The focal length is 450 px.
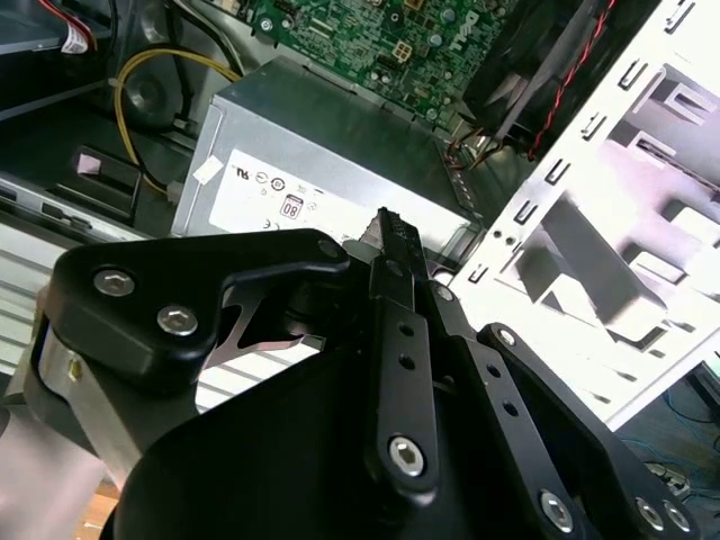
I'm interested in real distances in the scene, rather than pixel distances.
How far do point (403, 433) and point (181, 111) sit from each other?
34.4cm

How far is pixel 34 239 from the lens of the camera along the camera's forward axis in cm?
21.8

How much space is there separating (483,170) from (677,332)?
1.064 ft

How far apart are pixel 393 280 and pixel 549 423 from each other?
0.050 meters

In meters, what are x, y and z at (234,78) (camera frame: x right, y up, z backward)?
(-0.086, 0.131, -0.308)

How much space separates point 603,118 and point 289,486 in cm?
18.1

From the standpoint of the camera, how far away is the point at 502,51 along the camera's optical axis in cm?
25.0

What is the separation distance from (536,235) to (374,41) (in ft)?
0.698

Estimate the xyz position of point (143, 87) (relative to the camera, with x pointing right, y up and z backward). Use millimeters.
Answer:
(-163, 136, -335)

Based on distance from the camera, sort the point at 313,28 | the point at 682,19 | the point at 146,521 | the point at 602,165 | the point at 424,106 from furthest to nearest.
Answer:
the point at 602,165, the point at 424,106, the point at 313,28, the point at 682,19, the point at 146,521

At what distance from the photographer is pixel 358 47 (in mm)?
307

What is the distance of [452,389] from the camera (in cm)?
9.5

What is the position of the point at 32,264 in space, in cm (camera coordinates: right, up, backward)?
(-17.0, 0.1, -22.9)

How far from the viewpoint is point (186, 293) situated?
3.22 inches

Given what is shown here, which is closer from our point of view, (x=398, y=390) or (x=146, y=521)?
(x=146, y=521)

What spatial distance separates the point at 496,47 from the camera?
0.836ft

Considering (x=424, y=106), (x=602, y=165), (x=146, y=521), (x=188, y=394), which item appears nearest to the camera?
(x=146, y=521)

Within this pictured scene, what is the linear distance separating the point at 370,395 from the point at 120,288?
0.046 m

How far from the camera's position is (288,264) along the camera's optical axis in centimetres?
10.3

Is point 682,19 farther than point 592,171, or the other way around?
point 592,171

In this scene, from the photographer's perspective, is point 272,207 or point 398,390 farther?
point 272,207

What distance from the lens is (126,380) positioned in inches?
2.82

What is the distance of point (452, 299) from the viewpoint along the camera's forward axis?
4.98 inches
